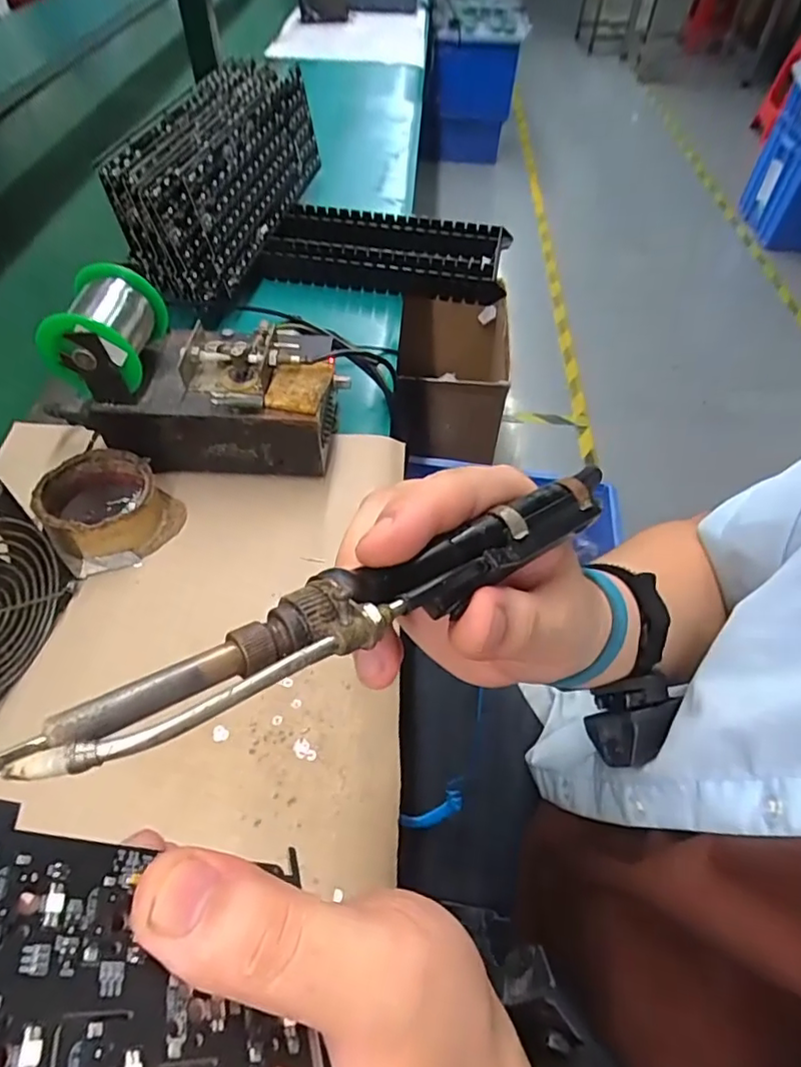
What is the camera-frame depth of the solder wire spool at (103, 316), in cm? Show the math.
Edges: (126, 266), (70, 381)
True size across the view ~ 9.8 cm
Size in the image = sqrt((126 - 70)**2 + (381 - 266)**2) = 128 px
Focal length ~ 570 px
Distance from the camera = focal length * true size / size in the image = 570 * 9.8 / 128 = 43.6 cm
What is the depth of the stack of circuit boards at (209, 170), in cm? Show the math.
Edges: (129, 255), (312, 119)
True size across the view ~ 27.2 cm
Size in the image = sqrt((312 - 129)**2 + (255 - 119)**2) = 228 px
Distance from the camera = focal length * true size / size in the image = 570 * 27.2 / 228 = 68.0 cm
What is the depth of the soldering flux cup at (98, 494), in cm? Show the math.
Edges: (30, 505), (184, 505)
True size across the view ~ 12.0 cm
Size in the image = 184 - 30 = 154 px
Distance from the camera = focal length * true size / size in the image = 570 * 12.0 / 154 = 44.4 cm
